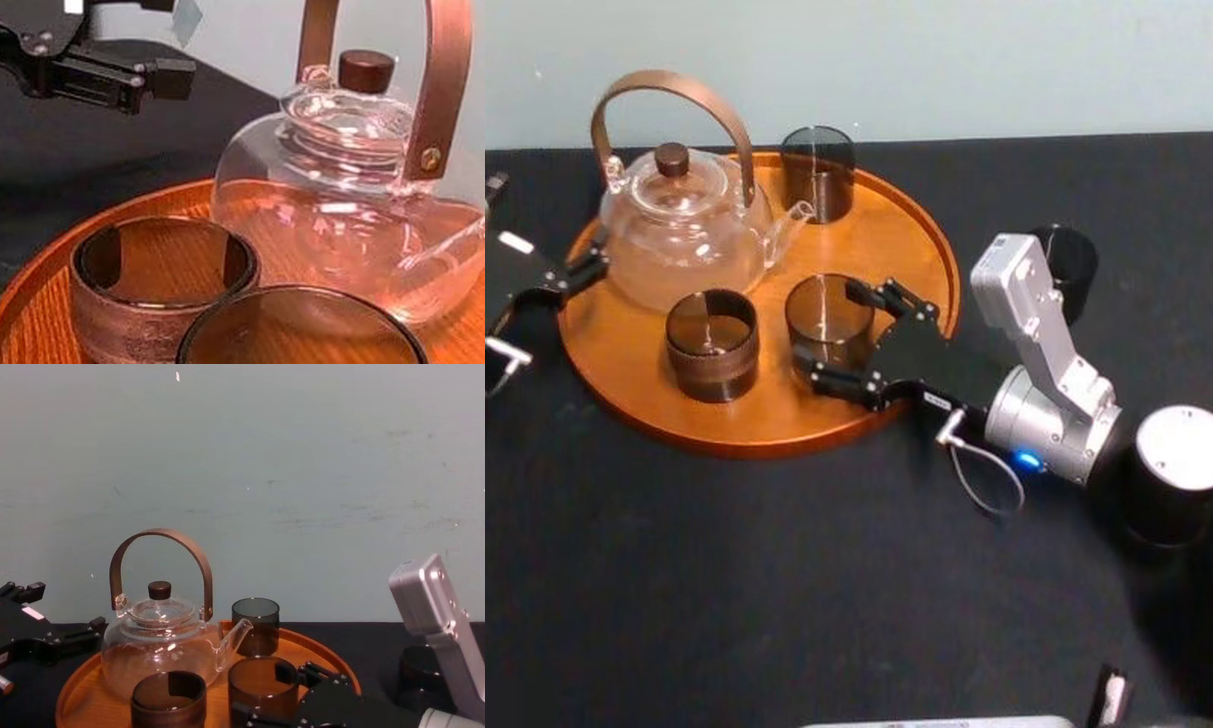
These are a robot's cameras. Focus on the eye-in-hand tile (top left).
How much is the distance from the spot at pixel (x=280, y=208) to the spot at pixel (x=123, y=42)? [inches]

23.3 in

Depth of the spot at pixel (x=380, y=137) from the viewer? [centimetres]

27.4 cm

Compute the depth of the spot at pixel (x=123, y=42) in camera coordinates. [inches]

32.0 in

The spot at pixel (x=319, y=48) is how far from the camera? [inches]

13.6 in

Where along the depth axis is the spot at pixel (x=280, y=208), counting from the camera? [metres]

0.279 m

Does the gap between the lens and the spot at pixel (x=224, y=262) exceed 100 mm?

yes

